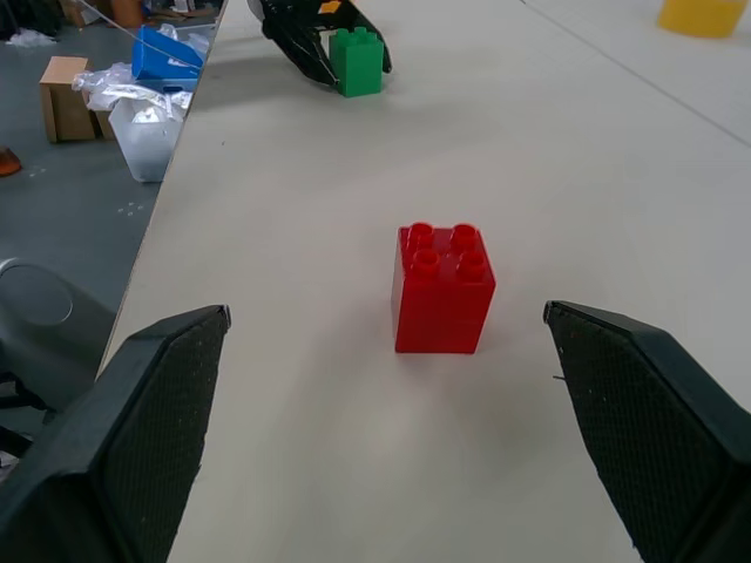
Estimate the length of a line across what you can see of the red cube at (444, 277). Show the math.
Actual size ≈ 4.7 cm
Edge pixels: (442, 354), (446, 228)
Size in pixels = sqrt((446 - 442)^2 + (354 - 228)^2) = 126 px
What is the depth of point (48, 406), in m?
0.380
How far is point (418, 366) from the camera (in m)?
0.174
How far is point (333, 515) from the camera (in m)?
0.131
